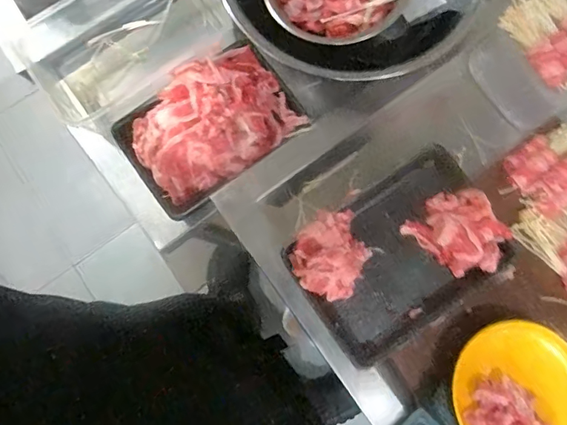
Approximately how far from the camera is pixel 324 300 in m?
0.524

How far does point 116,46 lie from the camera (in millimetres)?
694

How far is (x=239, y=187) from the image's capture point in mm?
602

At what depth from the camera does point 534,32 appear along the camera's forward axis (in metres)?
0.502

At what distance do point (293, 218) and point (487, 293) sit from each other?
0.860 ft

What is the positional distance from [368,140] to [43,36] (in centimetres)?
47.6

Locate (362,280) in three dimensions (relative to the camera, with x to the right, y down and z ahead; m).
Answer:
(0.090, 0.076, 0.517)

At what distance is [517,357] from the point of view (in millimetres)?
489

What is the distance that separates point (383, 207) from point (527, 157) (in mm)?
203

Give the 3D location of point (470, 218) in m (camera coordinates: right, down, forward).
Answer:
(0.207, 0.007, 0.488)

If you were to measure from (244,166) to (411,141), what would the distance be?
230 millimetres

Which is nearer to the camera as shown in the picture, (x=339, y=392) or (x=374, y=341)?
(x=374, y=341)

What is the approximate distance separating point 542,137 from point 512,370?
0.288m

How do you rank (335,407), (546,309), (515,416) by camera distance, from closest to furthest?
(515,416) < (546,309) < (335,407)

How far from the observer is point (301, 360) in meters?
1.321

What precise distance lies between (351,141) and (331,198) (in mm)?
80

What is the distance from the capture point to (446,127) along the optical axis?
617mm

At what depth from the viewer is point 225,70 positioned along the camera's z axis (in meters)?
0.601

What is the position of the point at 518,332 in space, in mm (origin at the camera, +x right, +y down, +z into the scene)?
(259, 132, 486)

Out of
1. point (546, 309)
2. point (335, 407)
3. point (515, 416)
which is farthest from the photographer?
point (335, 407)

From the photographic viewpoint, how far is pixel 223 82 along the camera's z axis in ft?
1.955

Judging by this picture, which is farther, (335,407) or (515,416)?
(335,407)

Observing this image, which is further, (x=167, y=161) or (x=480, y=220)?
(x=167, y=161)
